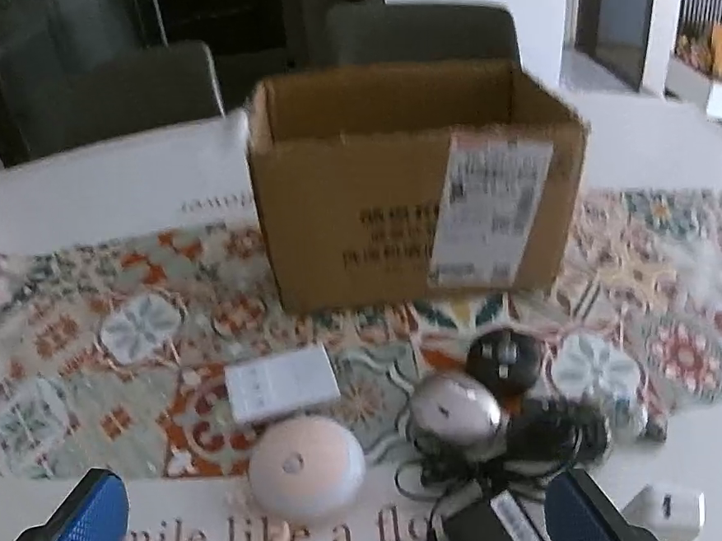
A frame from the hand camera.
1. Someone behind the camera is looking at the black disc. Which way should they turn their head to see the white round puck, right or left?
left
2. Which of the white charger cube at (668, 512) or the black disc would a wiper moving downward from the image's top border reach sooner?
the black disc
3. When the wrist drifts right in the image from above the white charger cube at (668, 512), is it going away from or toward the black disc?
away from
4. If the white charger cube at (668, 512) were nudged away from the picture's centre line, which way would it travel, right or left?
right
5. With +z pointing forward from the camera, does the black disc have the greater z coordinate compared with the white charger cube at (668, 512)?
yes
